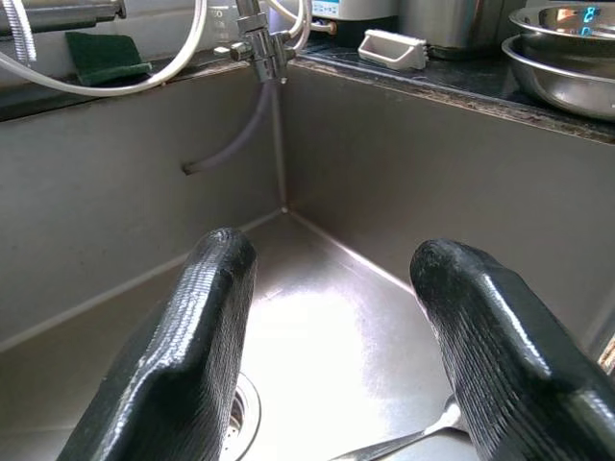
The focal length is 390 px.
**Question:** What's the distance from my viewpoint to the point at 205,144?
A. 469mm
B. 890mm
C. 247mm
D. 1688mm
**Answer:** A

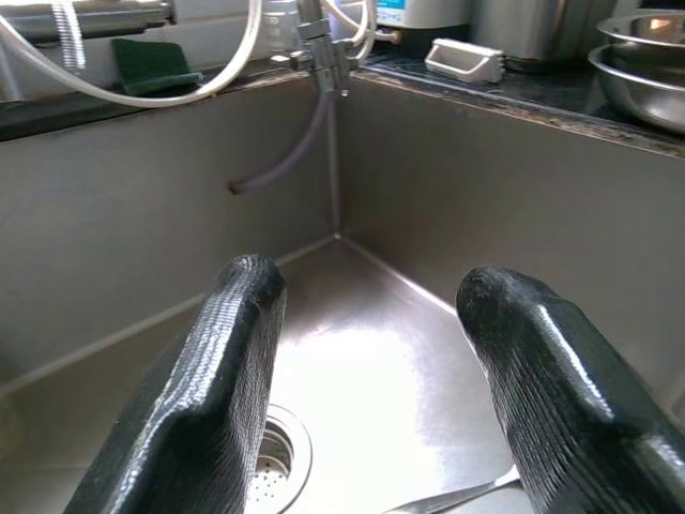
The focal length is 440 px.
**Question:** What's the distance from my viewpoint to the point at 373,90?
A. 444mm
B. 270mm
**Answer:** A

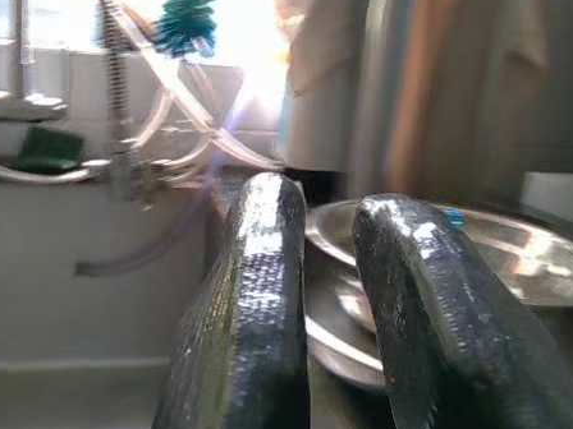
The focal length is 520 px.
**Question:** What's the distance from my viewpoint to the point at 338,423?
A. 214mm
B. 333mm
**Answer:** A

